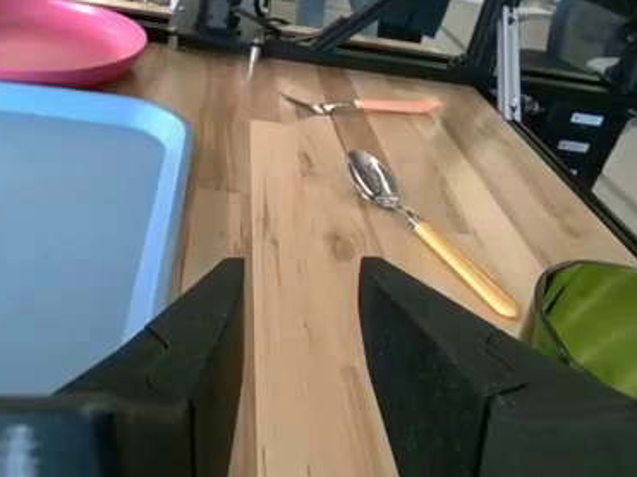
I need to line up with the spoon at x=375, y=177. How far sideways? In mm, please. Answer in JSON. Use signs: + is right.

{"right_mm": 88}

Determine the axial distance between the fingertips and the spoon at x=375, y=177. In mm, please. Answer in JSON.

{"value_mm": 351}

